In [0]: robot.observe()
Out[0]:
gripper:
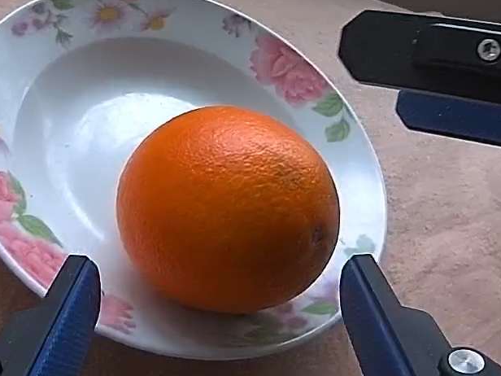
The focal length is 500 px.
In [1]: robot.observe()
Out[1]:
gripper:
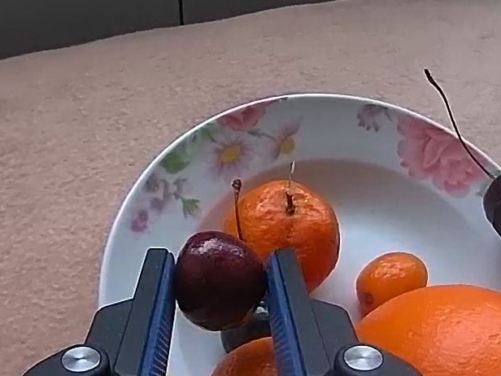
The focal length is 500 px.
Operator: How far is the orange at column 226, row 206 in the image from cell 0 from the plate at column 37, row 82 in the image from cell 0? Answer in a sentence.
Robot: Measured in 3D, the distance from the orange at column 226, row 206 in the image from cell 0 to the plate at column 37, row 82 in the image from cell 0 is 0.111 meters.
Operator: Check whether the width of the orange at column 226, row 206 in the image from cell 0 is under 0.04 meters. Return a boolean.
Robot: False
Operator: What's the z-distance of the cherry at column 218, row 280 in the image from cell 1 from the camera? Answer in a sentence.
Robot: From where the picture was taken, the cherry at column 218, row 280 in the image from cell 1 is about 0.110 meters away.
